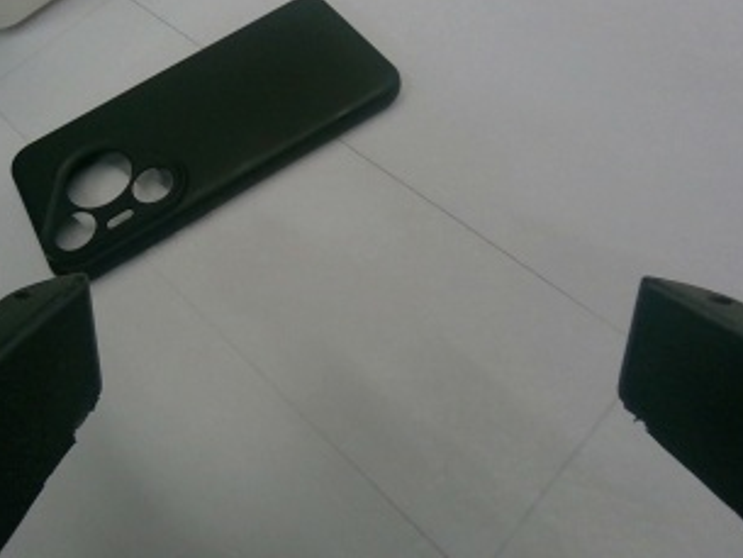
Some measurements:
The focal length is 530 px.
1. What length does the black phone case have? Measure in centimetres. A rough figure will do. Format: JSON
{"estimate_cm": 16}
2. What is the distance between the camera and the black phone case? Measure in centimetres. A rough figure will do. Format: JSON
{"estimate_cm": 23}
